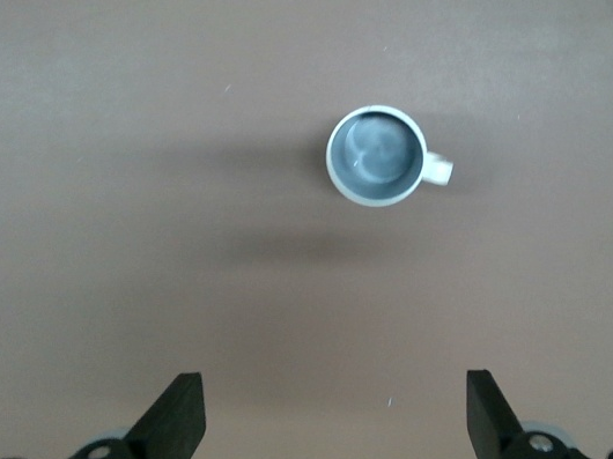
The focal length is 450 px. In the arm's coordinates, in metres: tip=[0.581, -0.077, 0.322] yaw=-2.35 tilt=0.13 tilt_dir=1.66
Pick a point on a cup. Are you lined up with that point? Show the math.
Cup: pixel (379, 160)
Spot straight below the gripper: (378, 205)
Error right in the picture ≈ 0.003 m
Error up in the picture ≈ 0.049 m
Picture right, in the arm's axes = (cos(yaw), sin(yaw)) = (cos(-2.35), sin(-2.35)) = (-0.703, -0.711)
Picture up, in the arm's axes = (-sin(yaw), cos(yaw)) = (0.711, -0.703)
Move = error right × picture right + error up × picture up = 0.003 × (-0.703, -0.711) + 0.049 × (0.711, -0.703) = (0.033, -0.037) m
Target = tip + move = (0.581, -0.077) + (0.033, -0.037) = (0.614, -0.114) m
Distance to move = √(0.033² + (-0.037)²) = 0.050 m
Lined up (within 0.02 m)? 0.050 ≥ 0.02, so no
